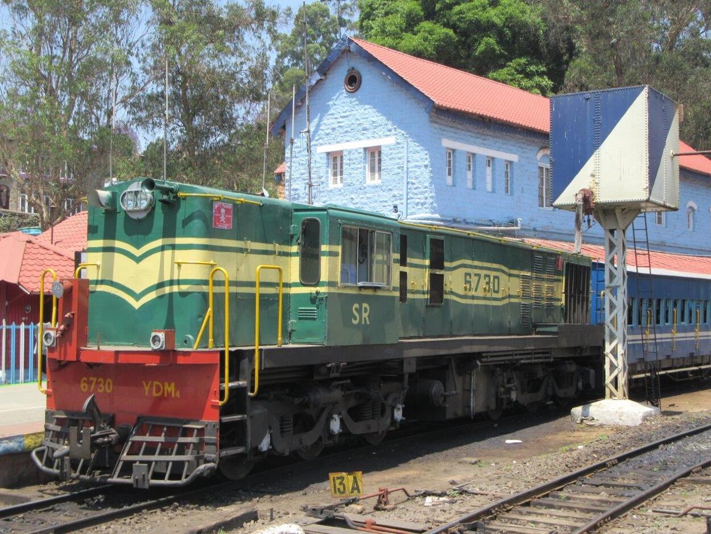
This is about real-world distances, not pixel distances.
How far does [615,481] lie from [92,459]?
609cm

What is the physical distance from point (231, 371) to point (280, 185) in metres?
25.2

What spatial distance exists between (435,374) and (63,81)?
19947 mm

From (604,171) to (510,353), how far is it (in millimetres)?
3853

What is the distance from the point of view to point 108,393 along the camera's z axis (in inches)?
351

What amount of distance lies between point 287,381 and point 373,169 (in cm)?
1635

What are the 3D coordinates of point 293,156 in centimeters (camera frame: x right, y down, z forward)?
(-211, -378, 2692)

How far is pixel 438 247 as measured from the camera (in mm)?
12547

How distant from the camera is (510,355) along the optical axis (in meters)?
14.2

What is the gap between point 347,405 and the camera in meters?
10.5

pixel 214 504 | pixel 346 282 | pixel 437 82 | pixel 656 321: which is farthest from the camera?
pixel 437 82

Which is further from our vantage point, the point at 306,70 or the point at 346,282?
the point at 306,70

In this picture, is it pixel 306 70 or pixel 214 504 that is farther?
pixel 306 70

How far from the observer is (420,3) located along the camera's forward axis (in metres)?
41.0

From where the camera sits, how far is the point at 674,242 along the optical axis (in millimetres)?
34000

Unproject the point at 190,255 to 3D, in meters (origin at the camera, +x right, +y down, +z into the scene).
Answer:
(-1.83, -0.13, 8.74)

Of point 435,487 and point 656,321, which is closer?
point 435,487

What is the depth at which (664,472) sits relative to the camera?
397 inches

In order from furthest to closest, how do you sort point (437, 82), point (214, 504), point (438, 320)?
1. point (437, 82)
2. point (438, 320)
3. point (214, 504)

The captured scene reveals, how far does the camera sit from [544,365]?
15.9m

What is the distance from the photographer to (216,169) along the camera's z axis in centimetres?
3272

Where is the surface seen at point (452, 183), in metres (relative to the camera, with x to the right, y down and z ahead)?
(2.95, -2.53, 23.92)

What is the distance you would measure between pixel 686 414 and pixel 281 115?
16730 millimetres
